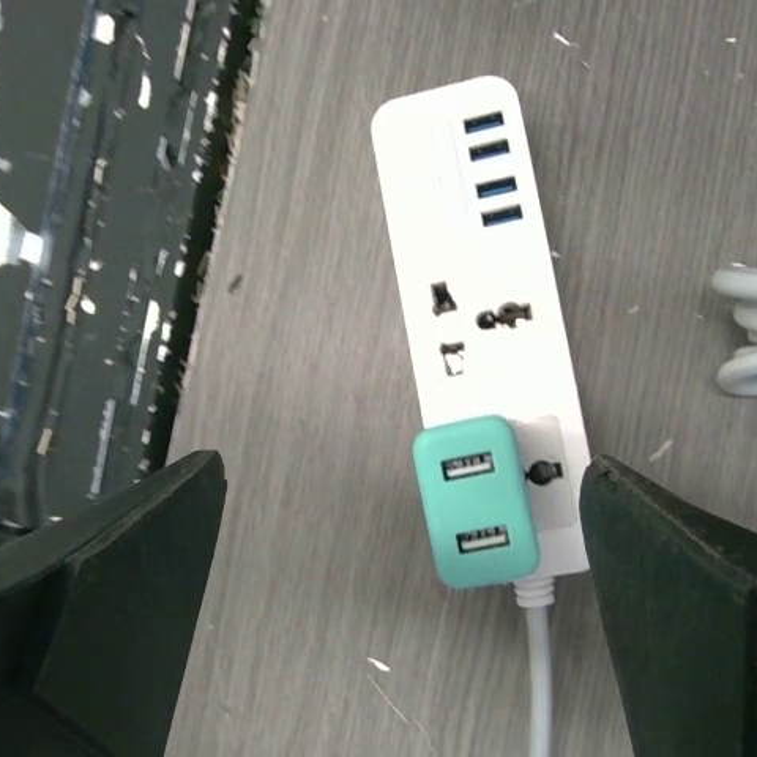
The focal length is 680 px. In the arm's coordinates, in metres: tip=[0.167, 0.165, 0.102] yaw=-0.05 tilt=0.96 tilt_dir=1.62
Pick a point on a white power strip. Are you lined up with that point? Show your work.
White power strip: at (484, 327)
Spot straight below the gripper: (407, 466)
Gap right in the image: about 0.018 m
Gap up in the image: about 0.041 m
Image right, in the arm's axes = (cos(yaw), sin(yaw)) = (cos(-0.05), sin(-0.05)) = (0.999, -0.050)
Image up, in the arm's axes = (-sin(yaw), cos(yaw)) = (0.050, 0.999)
Move = gap right * image right + gap up * image up = 0.018 * (0.999, -0.050) + 0.041 * (0.050, 0.999) = (0.020, 0.040) m
Target = tip + move = (0.167, 0.165) + (0.020, 0.040) = (0.187, 0.205) m
Length of the move = sqrt(0.020^2 + 0.040^2) = 0.045 m
Lined up (within 0.02 m)? 0.045 >= 0.02, so no
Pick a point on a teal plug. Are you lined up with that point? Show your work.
Teal plug: at (466, 450)
Spot straight below the gripper: (407, 466)
Gap right in the image: about 0.015 m
Gap up in the image: about 0.004 m
Image right, in the arm's axes = (cos(yaw), sin(yaw)) = (cos(-0.05), sin(-0.05)) = (0.999, -0.050)
Image up, in the arm's axes = (-sin(yaw), cos(yaw)) = (0.050, 0.999)
Move = gap right * image right + gap up * image up = 0.015 * (0.999, -0.050) + 0.004 * (0.050, 0.999) = (0.015, 0.003) m
Target = tip + move = (0.167, 0.165) + (0.015, 0.003) = (0.182, 0.168) m
Length of the move = sqrt(0.015^2 + 0.003^2) = 0.015 m
Lined up (within 0.02 m)? 0.015 < 0.02, so yes
